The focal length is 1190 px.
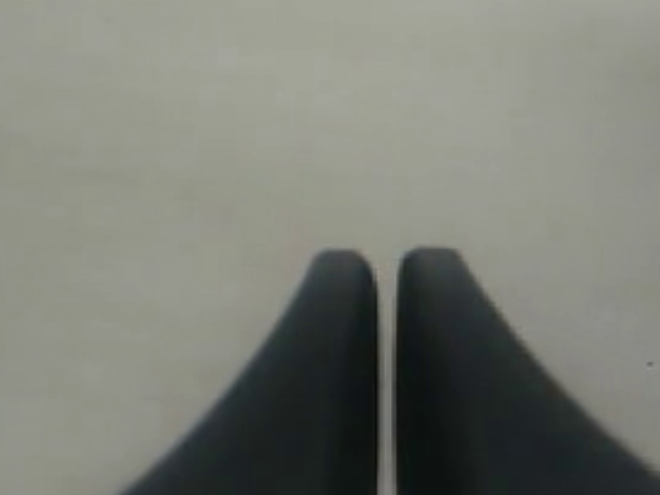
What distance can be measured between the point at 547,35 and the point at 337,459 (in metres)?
0.478

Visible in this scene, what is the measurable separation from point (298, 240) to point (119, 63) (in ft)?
0.400

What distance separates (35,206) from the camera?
0.407 metres

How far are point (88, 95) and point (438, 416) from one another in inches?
15.39

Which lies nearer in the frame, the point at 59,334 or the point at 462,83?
the point at 59,334

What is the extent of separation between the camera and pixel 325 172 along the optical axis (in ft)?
1.437

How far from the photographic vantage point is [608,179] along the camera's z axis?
45.4cm

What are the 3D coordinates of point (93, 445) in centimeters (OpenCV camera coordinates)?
(-6.4, 5.2, 33.8)

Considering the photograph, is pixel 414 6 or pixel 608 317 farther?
pixel 414 6

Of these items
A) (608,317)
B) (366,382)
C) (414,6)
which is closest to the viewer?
(366,382)

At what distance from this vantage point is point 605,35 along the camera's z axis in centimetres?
54.0

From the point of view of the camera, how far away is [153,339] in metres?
0.369

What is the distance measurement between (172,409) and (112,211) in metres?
0.088

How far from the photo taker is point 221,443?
0.267 ft

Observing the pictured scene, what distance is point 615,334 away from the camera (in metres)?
0.392

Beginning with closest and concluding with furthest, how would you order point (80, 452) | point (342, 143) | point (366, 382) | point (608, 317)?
point (366, 382) → point (80, 452) → point (608, 317) → point (342, 143)

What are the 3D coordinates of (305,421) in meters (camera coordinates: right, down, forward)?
(-0.002, 0.012, 0.084)

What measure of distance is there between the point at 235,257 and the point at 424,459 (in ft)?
1.012

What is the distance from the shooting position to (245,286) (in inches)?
15.32

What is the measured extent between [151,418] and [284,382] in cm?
26.3

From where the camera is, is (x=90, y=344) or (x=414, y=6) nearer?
(x=90, y=344)

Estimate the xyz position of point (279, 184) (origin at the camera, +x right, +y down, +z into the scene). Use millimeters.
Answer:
(-18, -22, 429)

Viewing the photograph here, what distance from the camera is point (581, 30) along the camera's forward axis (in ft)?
1.776
